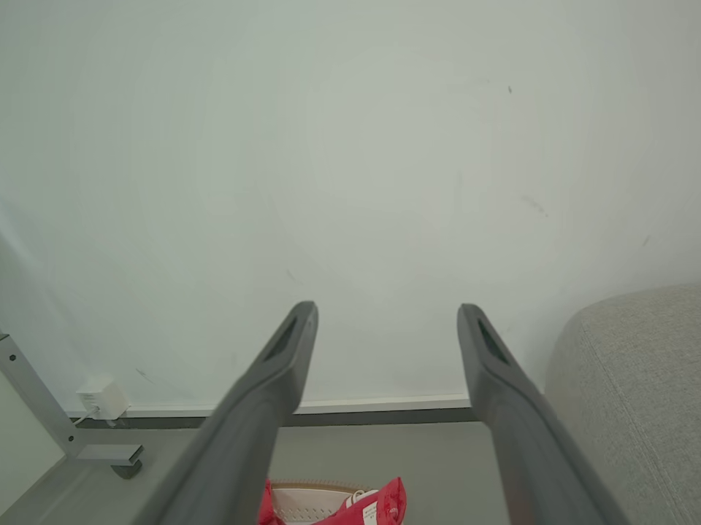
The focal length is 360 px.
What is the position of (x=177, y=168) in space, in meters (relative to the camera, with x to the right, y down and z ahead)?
(-0.295, -0.160, 0.652)

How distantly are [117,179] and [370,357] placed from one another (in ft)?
1.867

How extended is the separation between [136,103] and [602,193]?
29.17 inches

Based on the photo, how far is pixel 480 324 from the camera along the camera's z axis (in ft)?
0.307

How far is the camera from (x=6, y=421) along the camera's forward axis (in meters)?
0.730

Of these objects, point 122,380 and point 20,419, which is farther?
point 122,380

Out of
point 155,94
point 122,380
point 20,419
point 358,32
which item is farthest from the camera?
point 122,380

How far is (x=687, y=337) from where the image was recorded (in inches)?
11.44

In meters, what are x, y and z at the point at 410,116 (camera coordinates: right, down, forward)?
(0.085, -0.209, 0.518)

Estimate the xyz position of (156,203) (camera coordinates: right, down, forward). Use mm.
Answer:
(-351, -105, 691)

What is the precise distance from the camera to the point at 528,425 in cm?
6.4

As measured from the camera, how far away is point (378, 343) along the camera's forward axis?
0.681 m

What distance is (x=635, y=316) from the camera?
13.79 inches

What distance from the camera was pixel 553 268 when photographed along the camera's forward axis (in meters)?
0.537

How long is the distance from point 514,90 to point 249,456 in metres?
0.538

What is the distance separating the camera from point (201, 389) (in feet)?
2.820

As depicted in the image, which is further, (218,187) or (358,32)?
(218,187)

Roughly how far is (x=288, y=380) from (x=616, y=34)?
0.567 m

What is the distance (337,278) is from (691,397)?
0.511m

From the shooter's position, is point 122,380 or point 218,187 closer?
point 218,187

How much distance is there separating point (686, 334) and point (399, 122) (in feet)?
1.424

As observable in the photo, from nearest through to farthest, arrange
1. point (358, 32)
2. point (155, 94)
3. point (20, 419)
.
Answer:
point (358, 32) → point (155, 94) → point (20, 419)

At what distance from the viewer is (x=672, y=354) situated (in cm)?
28.4
